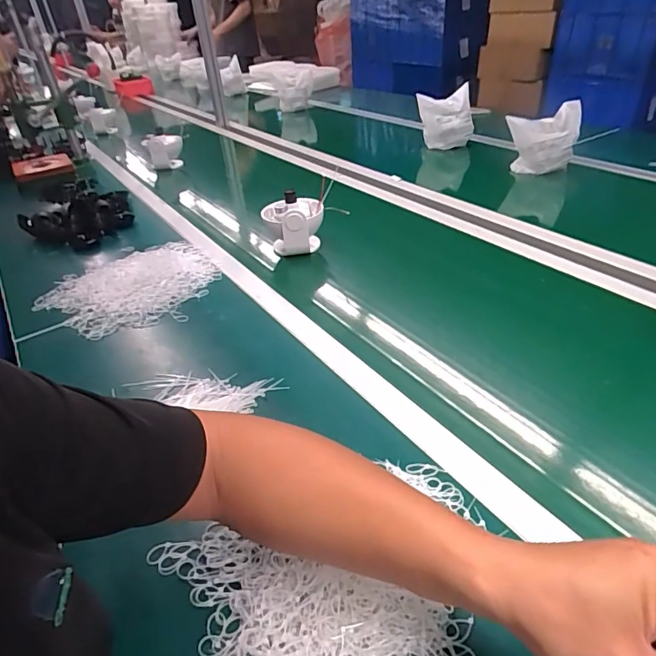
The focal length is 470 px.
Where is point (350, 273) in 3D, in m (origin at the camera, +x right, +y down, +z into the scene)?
(0.041, -0.101, 0.877)

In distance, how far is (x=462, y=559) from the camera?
27.1cm

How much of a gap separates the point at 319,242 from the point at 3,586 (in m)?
0.776

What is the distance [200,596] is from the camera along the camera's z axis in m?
0.401

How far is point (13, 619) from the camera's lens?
23.1 cm

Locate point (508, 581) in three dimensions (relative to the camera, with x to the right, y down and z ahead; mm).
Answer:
(98, 138, 257)

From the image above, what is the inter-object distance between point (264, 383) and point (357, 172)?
2.764ft

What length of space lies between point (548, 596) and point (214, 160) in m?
1.337

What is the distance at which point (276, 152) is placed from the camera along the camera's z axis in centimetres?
151.8

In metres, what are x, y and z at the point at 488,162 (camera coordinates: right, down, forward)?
(0.473, -0.489, 1.390)

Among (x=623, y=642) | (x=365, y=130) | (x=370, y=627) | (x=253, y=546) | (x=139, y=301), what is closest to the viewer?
(x=623, y=642)

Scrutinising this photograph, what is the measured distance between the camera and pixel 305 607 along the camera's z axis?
363 mm

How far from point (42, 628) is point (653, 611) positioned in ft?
1.018

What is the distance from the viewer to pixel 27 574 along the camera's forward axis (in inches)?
9.59

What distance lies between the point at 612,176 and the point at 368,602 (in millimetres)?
1146

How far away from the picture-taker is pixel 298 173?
1.416 m

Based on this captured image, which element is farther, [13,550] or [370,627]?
[370,627]

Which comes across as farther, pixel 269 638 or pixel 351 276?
pixel 351 276

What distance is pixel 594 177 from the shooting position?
114.8cm

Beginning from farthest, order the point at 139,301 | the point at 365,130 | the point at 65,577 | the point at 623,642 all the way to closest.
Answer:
the point at 365,130 > the point at 139,301 > the point at 65,577 > the point at 623,642

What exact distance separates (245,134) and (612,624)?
1685 mm

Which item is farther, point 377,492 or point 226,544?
point 226,544

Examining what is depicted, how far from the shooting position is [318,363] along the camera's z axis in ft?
2.079
